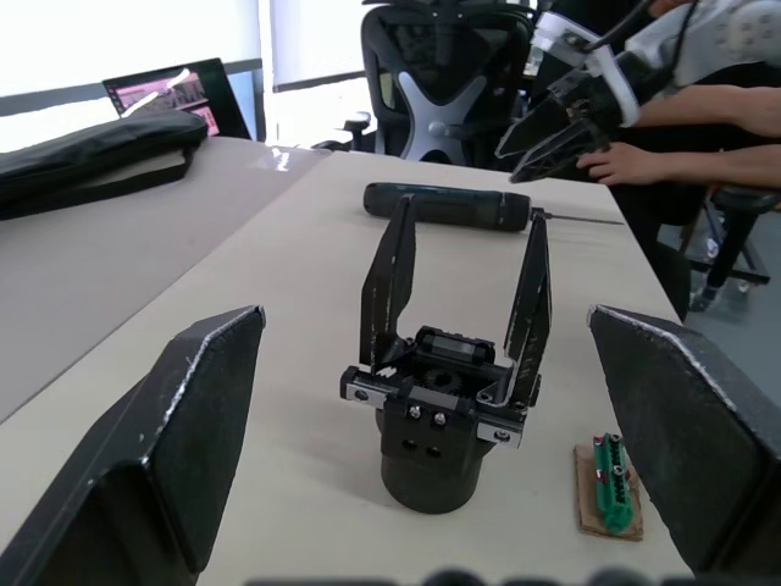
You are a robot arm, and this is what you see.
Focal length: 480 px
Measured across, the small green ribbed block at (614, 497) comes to 1.4 centimeters.
